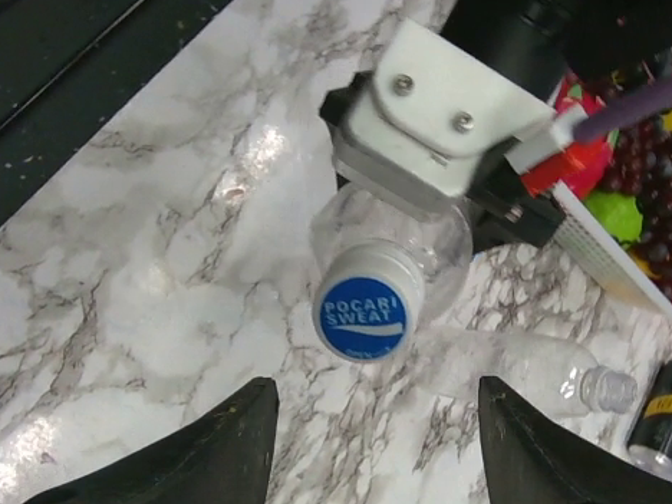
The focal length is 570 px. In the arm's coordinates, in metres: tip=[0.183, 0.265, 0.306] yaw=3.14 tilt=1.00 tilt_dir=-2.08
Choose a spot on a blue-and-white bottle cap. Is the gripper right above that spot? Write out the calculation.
Blue-and-white bottle cap: at (371, 292)
Spot straight below the gripper: (131, 333)
Offset right in the image ~ 0.002 m
Offset up in the image ~ 0.027 m
Image right, in the arm's axes = (cos(yaw), sin(yaw)) = (cos(3.14), sin(3.14)) = (-1.000, 0.002)
Image up, in the arm's axes = (-sin(yaw), cos(yaw)) = (-0.002, -1.000)
Move = offset right * image right + offset up * image up = 0.002 * (-1.000, 0.002) + 0.027 * (-0.002, -1.000) = (-0.002, -0.027) m
Target = tip + move = (0.183, 0.265) + (-0.002, -0.027) = (0.181, 0.238) m
Length of the move = sqrt((-0.002)**2 + (-0.027)**2) = 0.027 m
Lined up (within 0.02 m)? 0.027 >= 0.02, so no
